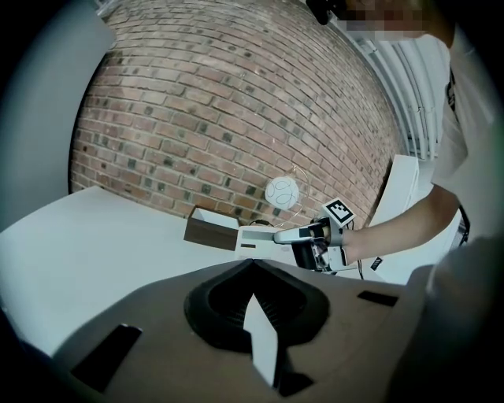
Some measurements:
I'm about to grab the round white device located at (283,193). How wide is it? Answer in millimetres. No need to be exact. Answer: 123 millimetres, roughly.
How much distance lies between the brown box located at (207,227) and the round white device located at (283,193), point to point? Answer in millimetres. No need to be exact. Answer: 288 millimetres
